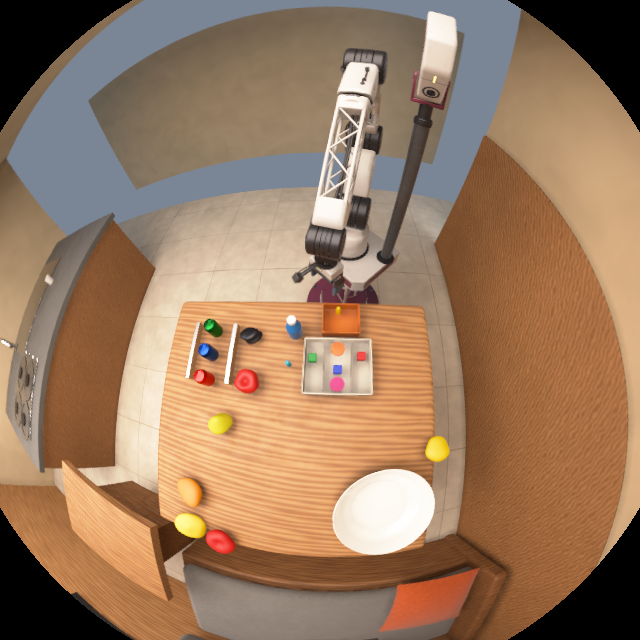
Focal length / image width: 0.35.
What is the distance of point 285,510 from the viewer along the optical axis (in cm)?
58.0

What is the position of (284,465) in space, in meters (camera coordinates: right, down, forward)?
(-0.123, 0.503, 0.654)

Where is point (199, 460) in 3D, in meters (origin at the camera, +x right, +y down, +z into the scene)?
(-0.460, 0.537, 0.649)

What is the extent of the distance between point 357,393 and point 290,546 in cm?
66.2

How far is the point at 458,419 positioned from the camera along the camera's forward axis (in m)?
1.334

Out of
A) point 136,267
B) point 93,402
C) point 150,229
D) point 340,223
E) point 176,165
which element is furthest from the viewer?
point 176,165

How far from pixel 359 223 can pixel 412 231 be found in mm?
1551

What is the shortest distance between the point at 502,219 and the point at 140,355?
302.0cm

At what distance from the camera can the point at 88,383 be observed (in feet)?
3.539

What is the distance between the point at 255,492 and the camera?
60.8 cm

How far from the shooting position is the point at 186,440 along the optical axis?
68.0 cm

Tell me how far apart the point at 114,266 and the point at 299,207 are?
6.586ft

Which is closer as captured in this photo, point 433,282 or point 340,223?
point 340,223

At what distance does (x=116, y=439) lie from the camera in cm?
125.5

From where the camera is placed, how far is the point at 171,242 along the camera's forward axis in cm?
215.5

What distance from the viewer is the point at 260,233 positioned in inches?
82.58

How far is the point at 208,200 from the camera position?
2444 mm

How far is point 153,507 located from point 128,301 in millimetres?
1813

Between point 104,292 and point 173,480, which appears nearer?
point 173,480

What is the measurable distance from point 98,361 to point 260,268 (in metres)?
1.741

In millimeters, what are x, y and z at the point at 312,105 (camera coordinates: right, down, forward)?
(-105, -3006, 2106)

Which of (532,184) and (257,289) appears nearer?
(532,184)

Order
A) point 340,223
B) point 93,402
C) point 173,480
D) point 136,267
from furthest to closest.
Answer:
point 136,267, point 93,402, point 173,480, point 340,223
